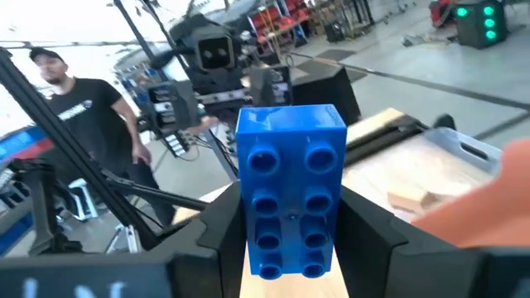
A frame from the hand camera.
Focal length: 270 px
> Would the blue block @ x=290, y=136 go between two walls 1 centimeter apart?
No
> Range to the blue block @ x=290, y=136, in centimeters? Just the number.
7.7
